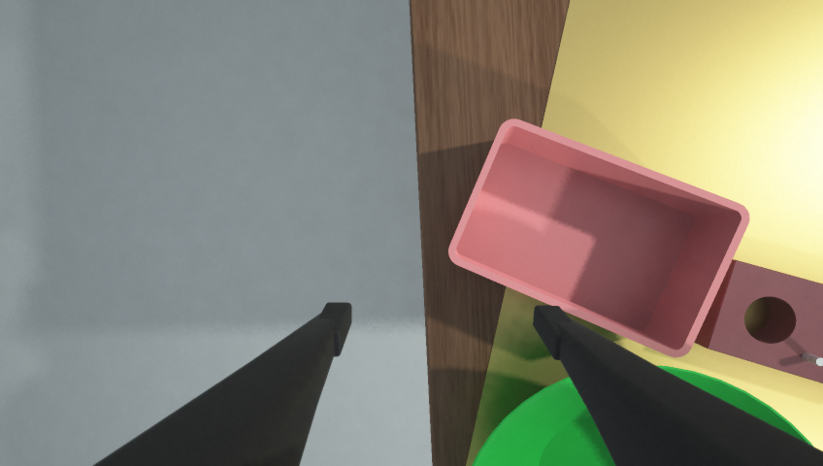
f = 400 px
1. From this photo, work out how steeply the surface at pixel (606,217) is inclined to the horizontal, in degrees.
About 0°
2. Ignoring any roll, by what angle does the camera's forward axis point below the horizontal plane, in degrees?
About 83°
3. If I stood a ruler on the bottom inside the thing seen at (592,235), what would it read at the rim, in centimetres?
About 4.4 cm
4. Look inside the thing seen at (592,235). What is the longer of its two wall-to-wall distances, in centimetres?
About 13.5 cm
